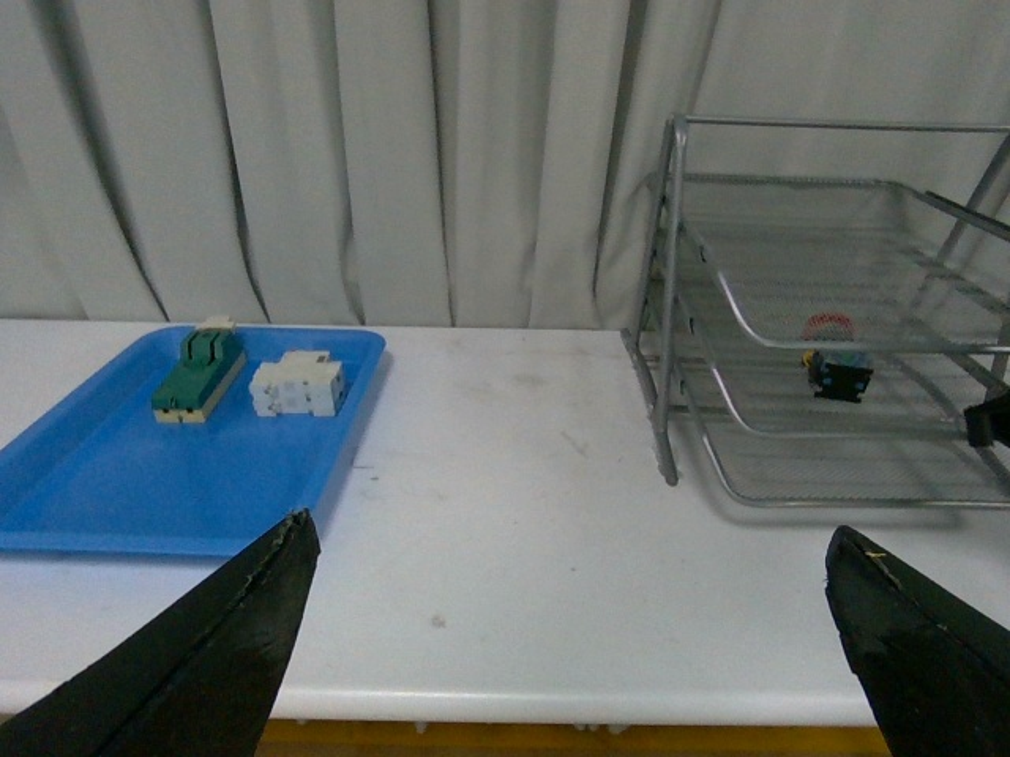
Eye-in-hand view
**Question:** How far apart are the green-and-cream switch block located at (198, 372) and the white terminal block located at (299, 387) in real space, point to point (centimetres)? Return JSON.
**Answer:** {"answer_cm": 10.8}

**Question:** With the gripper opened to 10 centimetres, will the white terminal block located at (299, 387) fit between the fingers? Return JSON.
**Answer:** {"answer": true}

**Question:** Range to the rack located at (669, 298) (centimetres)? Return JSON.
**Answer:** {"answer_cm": 48.4}

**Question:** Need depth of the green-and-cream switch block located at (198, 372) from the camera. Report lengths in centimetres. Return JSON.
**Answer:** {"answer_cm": 59.1}

